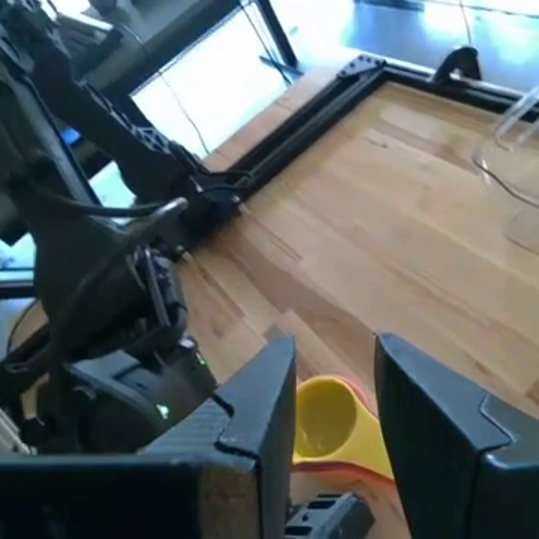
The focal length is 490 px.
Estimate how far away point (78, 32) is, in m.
1.027
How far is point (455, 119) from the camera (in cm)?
64.8
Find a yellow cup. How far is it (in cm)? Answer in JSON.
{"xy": [336, 427], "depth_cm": 41.4}
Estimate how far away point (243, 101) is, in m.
2.847
